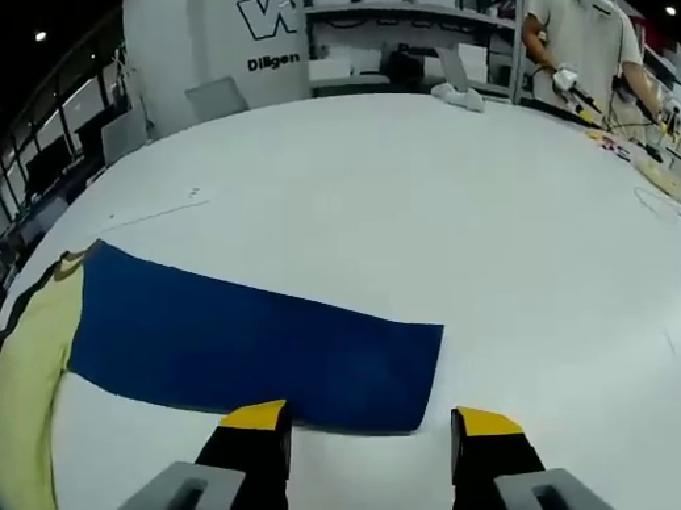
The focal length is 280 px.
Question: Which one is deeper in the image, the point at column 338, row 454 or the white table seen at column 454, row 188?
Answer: the white table seen at column 454, row 188

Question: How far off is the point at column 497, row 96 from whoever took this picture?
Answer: 1559 mm

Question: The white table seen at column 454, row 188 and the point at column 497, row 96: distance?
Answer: 1981 mm

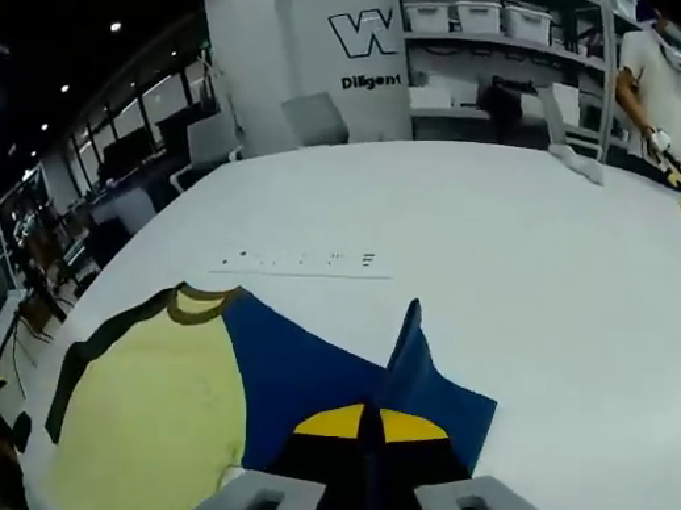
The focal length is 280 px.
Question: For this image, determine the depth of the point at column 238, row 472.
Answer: 163 mm

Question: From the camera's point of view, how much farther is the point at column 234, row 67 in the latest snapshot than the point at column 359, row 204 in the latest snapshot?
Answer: 1426 mm

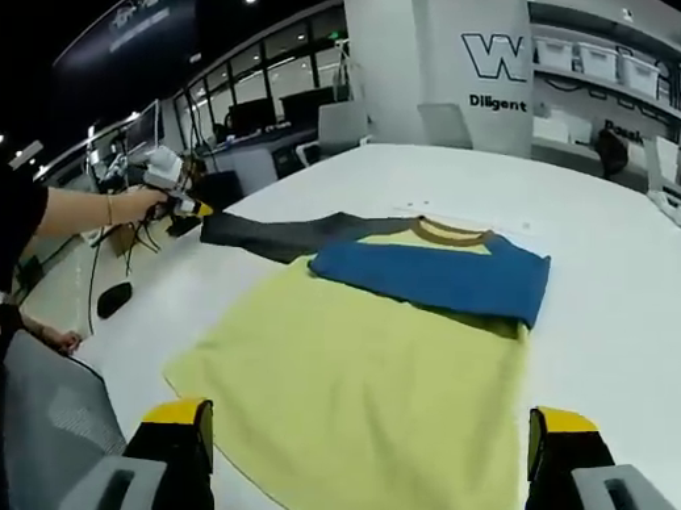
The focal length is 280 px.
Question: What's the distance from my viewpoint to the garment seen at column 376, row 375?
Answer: 230 mm

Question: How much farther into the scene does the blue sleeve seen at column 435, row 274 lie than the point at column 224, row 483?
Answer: 174 mm

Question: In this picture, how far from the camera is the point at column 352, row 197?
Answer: 615 mm

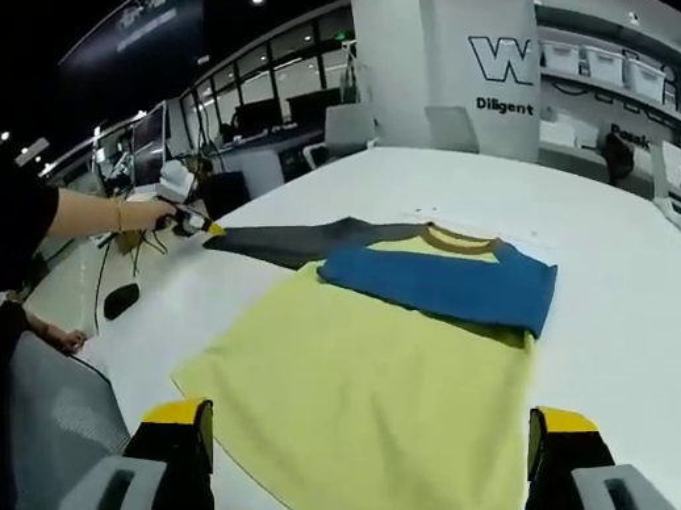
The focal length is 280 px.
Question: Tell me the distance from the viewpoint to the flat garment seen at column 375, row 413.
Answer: 205 mm

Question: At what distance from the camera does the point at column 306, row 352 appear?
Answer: 277 mm

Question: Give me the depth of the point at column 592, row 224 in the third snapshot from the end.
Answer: 340 mm

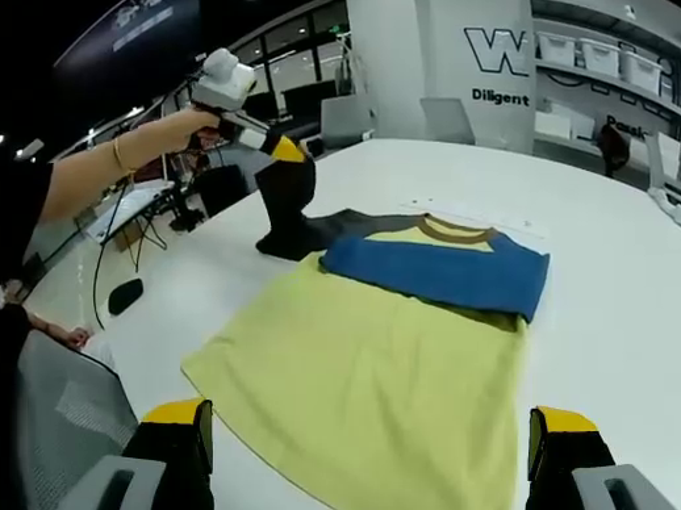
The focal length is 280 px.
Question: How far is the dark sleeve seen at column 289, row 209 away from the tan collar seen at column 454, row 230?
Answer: 266 mm

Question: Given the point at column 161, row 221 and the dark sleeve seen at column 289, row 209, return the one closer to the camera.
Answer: the dark sleeve seen at column 289, row 209

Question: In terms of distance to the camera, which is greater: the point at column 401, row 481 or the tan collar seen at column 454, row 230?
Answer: the tan collar seen at column 454, row 230

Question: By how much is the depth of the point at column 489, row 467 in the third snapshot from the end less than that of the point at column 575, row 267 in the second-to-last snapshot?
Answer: 177 mm

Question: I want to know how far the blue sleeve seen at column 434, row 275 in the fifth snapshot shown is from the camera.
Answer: 341 mm

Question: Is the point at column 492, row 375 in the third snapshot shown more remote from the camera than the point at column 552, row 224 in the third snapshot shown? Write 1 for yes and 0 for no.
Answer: 0

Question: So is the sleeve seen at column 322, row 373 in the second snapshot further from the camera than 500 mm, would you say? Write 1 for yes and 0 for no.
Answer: 0

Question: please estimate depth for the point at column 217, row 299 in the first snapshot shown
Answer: 189 mm

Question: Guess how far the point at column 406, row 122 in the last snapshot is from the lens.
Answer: 2319 mm

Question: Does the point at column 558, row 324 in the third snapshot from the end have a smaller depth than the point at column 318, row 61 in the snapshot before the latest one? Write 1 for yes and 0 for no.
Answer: 1

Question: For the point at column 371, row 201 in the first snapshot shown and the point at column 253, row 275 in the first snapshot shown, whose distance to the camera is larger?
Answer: the point at column 371, row 201 in the first snapshot shown

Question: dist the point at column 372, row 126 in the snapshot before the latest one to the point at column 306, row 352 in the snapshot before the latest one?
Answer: 2367 mm

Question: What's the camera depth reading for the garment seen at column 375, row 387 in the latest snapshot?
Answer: 232 mm

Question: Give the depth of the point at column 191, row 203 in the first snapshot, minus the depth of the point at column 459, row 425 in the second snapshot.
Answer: 152 mm

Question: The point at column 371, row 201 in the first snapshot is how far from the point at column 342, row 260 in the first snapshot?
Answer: 85 mm

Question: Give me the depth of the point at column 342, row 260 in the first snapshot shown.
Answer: 204 mm

